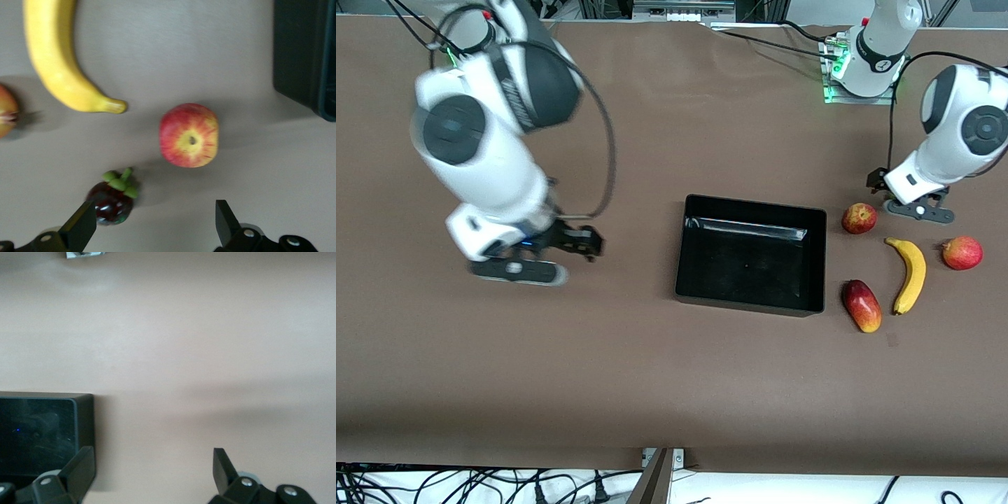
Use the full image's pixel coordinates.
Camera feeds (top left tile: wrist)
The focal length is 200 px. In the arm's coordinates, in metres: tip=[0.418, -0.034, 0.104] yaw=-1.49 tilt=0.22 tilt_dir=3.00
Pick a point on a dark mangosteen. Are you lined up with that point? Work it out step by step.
Dark mangosteen: pixel (113, 199)
Spot straight below the gripper: (166, 148)
Gap right in the image: about -0.063 m
Gap up in the image: about -0.048 m
Image right, in the arm's axes = (cos(yaw), sin(yaw)) = (cos(-1.49), sin(-1.49)) = (0.081, -0.997)
Image up, in the arm's axes = (-sin(yaw), cos(yaw)) = (0.997, 0.081)
Move = gap right * image right + gap up * image up = -0.063 * (0.081, -0.997) + (-0.048) * (0.997, 0.081) = (-0.053, 0.059) m
Target = tip + move = (0.418, -0.034) + (-0.053, 0.059) = (0.365, 0.025) m
Distance to move = sqrt((-0.053)^2 + 0.059^2) = 0.079 m
Lined up (within 0.02 m)? 0.079 >= 0.02, so no
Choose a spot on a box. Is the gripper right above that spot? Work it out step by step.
Box: pixel (304, 52)
Spot straight below the gripper: (166, 148)
Gap right in the image: about 0.122 m
Gap up in the image: about 0.117 m
Image right, in the arm's axes = (cos(yaw), sin(yaw)) = (cos(-1.49), sin(-1.49)) = (0.081, -0.997)
Image up, in the arm's axes = (-sin(yaw), cos(yaw)) = (0.997, 0.081)
Move = gap right * image right + gap up * image up = 0.122 * (0.081, -0.997) + 0.117 * (0.997, 0.081) = (0.127, -0.112) m
Target = tip + move = (0.418, -0.034) + (0.127, -0.112) = (0.545, -0.146) m
Distance to move = sqrt(0.127^2 + (-0.112)^2) = 0.169 m
Lined up (within 0.02 m)? 0.169 >= 0.02, so no
